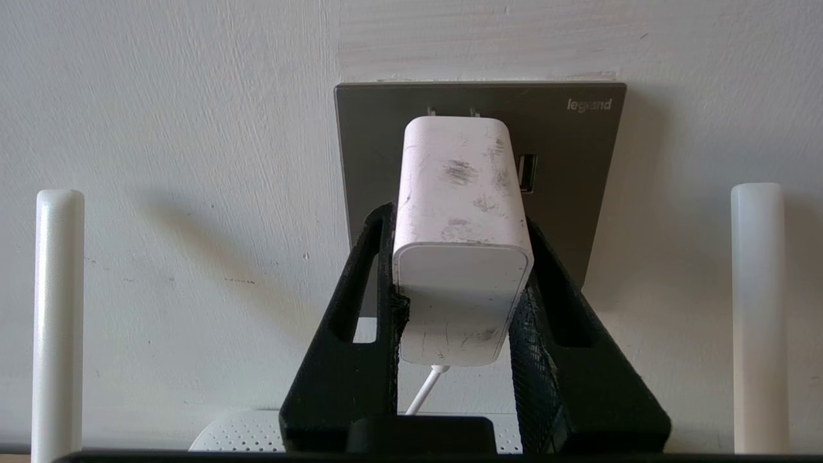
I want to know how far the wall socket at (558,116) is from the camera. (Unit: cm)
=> 12.2
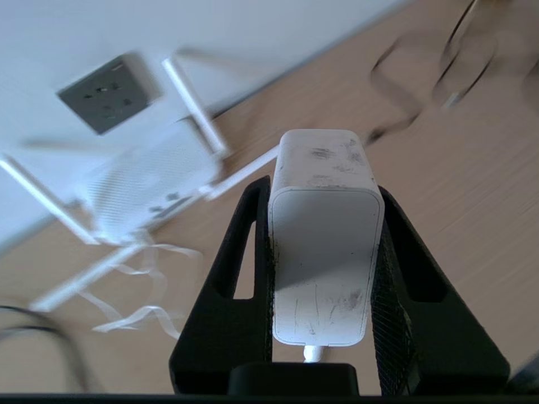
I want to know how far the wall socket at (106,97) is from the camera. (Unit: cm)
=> 45.7
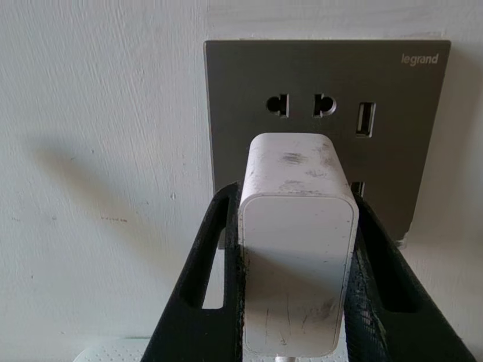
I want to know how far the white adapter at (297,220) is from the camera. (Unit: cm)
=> 9.2
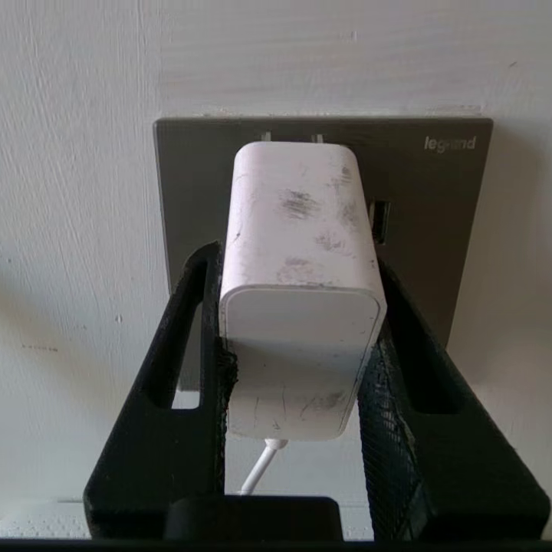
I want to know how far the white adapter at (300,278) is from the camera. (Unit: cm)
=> 8.7
